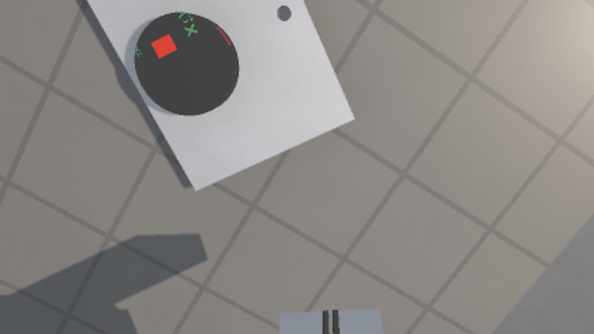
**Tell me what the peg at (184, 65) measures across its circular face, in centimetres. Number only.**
4

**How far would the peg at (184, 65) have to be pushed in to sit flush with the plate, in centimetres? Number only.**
1

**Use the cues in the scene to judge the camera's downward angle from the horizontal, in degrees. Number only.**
76

